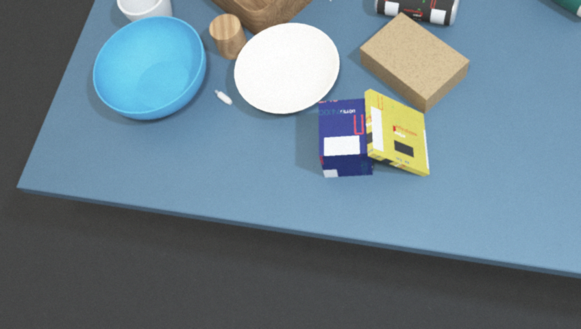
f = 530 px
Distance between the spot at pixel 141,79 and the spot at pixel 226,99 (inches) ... 6.9
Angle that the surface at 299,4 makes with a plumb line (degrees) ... 0
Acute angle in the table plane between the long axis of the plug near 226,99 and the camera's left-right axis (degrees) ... 43
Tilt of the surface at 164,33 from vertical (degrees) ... 31
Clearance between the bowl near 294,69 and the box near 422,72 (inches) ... 1.4
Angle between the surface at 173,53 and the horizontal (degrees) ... 33
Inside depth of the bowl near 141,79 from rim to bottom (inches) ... 2.6
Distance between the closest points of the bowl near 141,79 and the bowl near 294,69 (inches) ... 2.0
